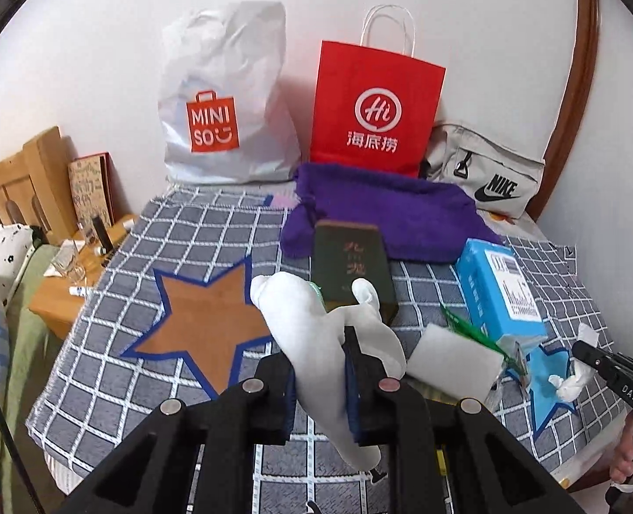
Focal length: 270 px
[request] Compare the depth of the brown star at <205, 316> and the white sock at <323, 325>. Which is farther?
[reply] the brown star
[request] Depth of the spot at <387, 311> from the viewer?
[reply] about 0.240 m
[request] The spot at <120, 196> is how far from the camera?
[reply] about 0.629 m
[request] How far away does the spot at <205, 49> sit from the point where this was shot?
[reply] about 0.273 m
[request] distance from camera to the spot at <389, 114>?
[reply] about 0.430 m
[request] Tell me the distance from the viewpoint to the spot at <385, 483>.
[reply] about 0.162 m
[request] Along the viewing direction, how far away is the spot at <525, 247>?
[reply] about 0.463 m
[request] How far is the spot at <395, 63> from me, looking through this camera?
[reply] about 0.363 m
